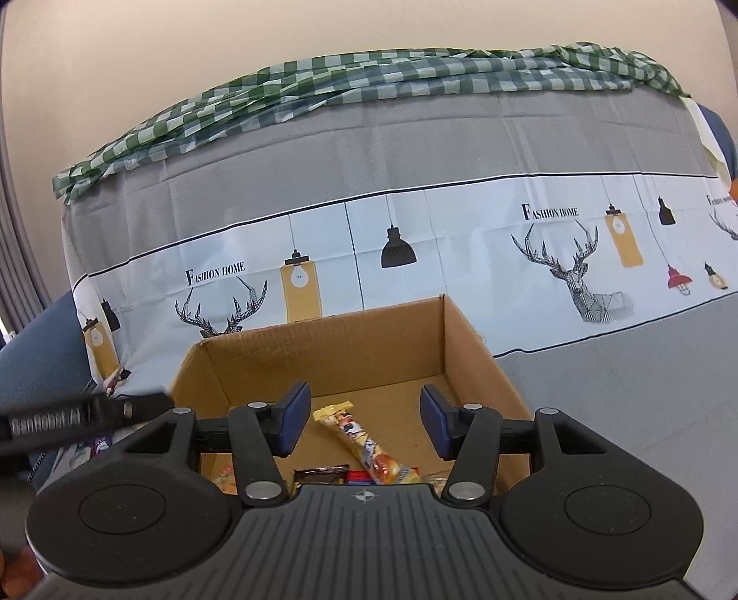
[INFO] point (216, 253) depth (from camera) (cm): 57
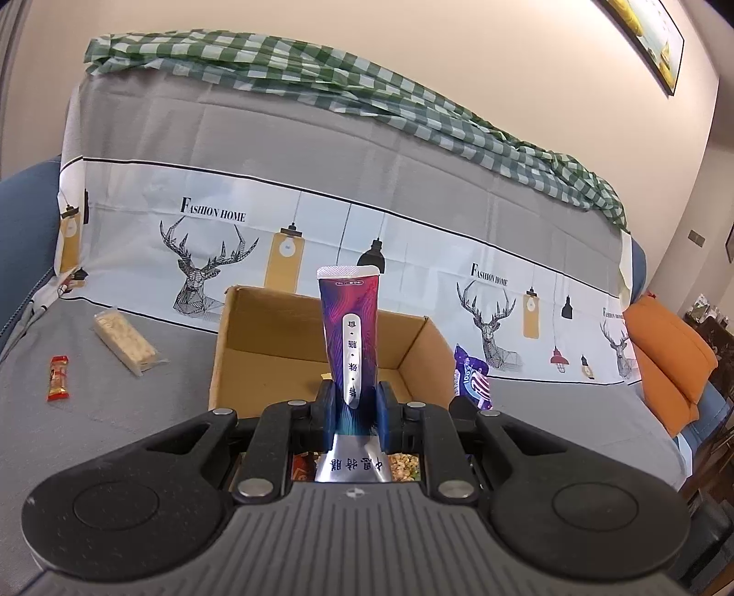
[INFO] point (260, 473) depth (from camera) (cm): 6
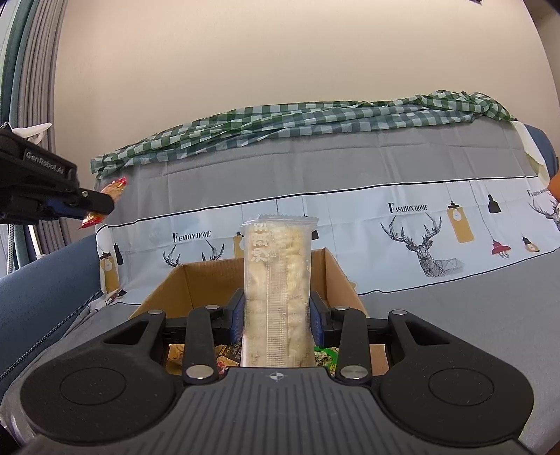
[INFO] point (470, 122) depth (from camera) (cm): 69
